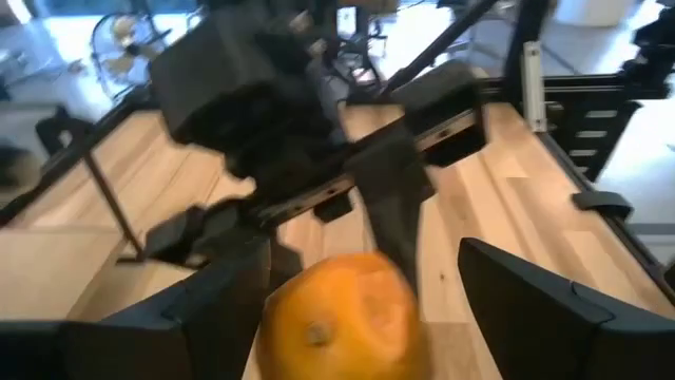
**Question:** Please tell me the depth of the orange fruit as seen from the camera. In inches, please. Roughly is fine.
**Answer:** approximately 4 inches

**Question:** Lateral offset direction of the orange fruit relative to the TCP: left or right?
**Answer:** left

